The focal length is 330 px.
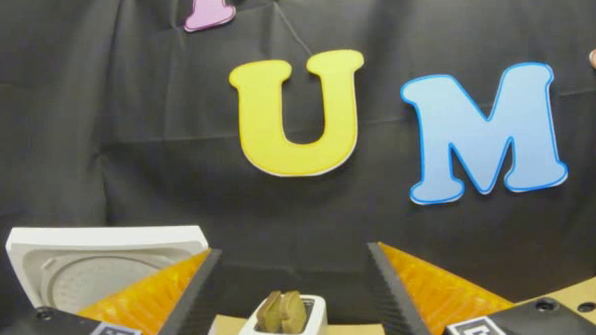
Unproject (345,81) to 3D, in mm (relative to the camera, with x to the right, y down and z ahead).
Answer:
(111, -221, 704)

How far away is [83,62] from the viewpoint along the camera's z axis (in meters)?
0.820

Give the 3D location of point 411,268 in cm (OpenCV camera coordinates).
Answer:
(5.0, 5.3, 13.2)

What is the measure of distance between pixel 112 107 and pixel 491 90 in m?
1.073

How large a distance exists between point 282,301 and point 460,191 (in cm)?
44.0

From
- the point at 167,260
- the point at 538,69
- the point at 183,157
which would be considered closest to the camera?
the point at 167,260

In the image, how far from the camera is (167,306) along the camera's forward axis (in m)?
0.108

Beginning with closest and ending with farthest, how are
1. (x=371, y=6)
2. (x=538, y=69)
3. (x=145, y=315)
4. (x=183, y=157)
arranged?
(x=145, y=315), (x=538, y=69), (x=371, y=6), (x=183, y=157)

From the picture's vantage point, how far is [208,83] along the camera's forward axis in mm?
823

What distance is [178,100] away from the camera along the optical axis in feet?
2.778

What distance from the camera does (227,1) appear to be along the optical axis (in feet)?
2.676

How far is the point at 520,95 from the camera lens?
22.44 inches

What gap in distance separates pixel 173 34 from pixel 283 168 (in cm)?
59.2

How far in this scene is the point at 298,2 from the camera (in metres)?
0.749

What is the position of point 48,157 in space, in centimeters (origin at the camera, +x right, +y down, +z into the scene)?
(-70.2, 0.7, 72.0)

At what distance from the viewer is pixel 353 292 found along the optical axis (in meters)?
0.739

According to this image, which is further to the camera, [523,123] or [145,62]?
[145,62]

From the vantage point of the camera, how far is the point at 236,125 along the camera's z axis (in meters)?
0.793

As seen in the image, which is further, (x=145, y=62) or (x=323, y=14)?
(x=145, y=62)

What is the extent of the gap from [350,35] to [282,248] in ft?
1.999

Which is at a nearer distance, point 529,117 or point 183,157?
point 529,117

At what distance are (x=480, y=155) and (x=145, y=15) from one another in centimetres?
111.5

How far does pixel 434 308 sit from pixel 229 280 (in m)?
0.806
